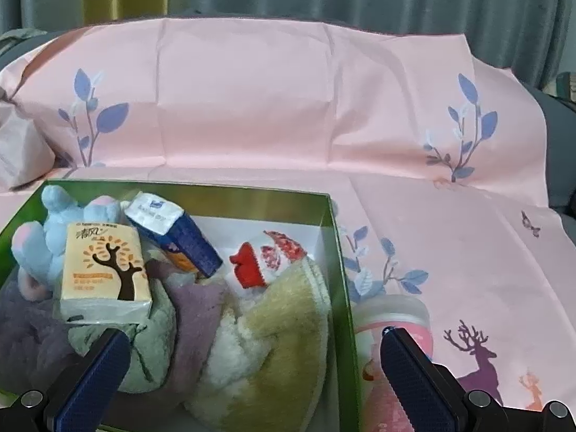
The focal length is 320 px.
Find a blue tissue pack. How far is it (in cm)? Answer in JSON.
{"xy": [176, 232], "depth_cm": 20.9}
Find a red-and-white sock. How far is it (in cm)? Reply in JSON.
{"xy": [265, 259], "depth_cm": 23.0}
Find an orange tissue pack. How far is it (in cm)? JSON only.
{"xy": [102, 275], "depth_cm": 16.8}
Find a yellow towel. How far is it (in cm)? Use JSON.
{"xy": [274, 362], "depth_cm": 20.2}
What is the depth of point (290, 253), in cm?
22.9
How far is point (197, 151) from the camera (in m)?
0.451
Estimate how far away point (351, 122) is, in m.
0.433
